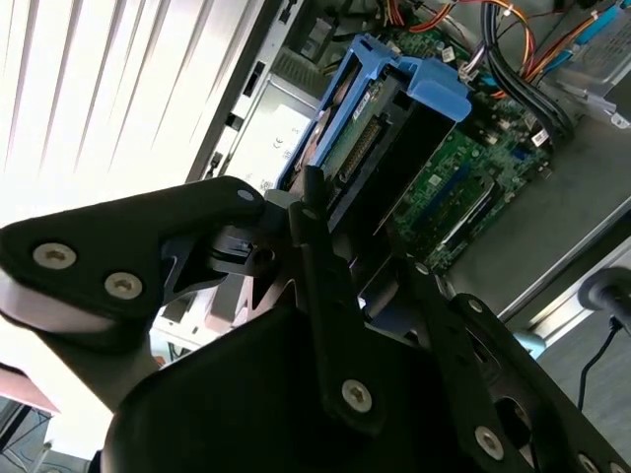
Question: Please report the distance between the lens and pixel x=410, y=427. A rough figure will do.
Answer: Pixel x=410, y=427 sits about 0.07m away.

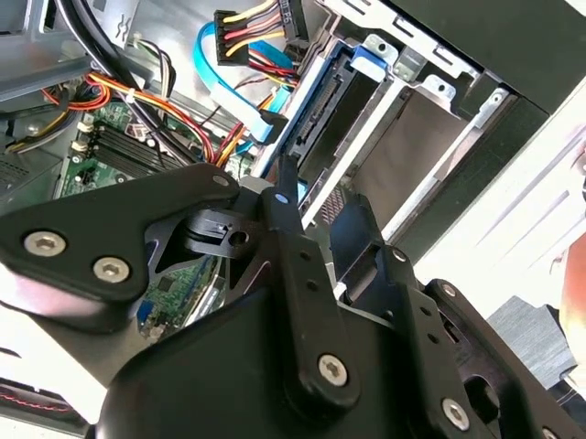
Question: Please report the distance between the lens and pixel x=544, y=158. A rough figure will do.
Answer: Pixel x=544, y=158 sits about 0.36m away.

